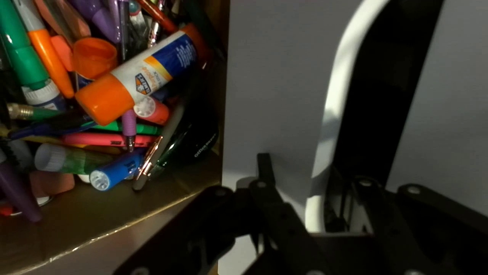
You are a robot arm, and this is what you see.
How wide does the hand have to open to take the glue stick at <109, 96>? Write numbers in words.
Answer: three centimetres
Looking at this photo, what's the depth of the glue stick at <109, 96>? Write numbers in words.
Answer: eighteen centimetres
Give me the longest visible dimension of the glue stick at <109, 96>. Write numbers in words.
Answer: ten centimetres
